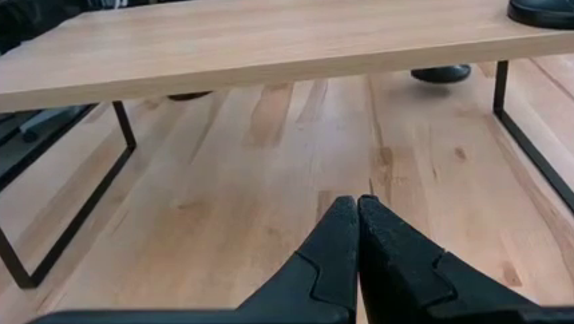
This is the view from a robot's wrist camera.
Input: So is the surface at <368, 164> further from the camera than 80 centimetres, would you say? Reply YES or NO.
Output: NO.
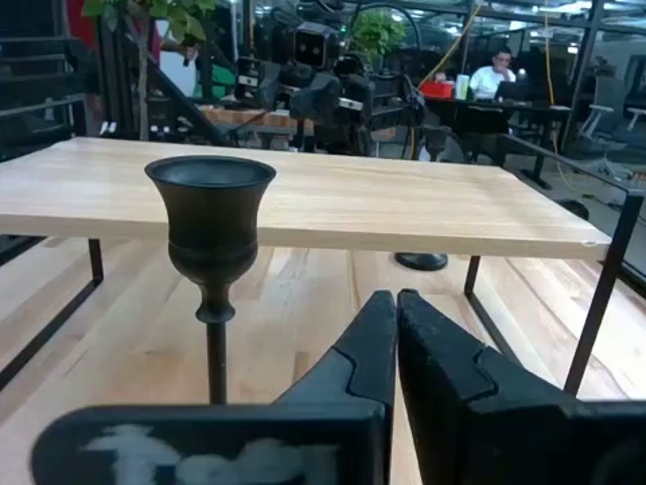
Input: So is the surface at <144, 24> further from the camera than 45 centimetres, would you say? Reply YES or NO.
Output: YES.
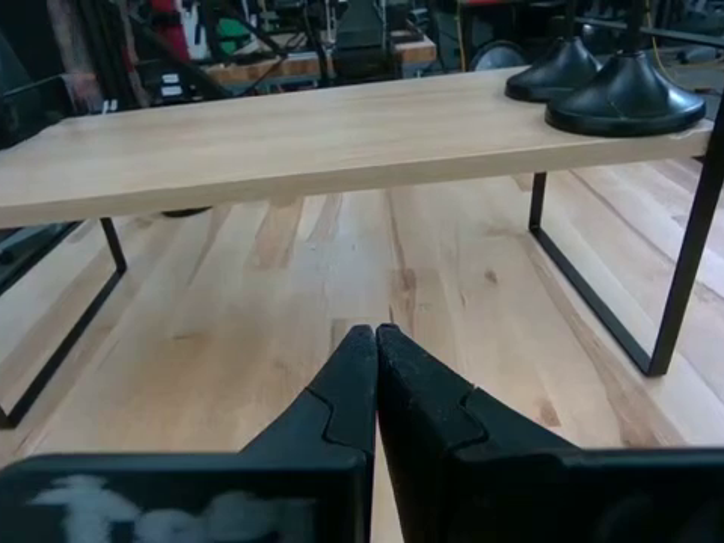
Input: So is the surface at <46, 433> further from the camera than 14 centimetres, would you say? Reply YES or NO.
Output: YES.
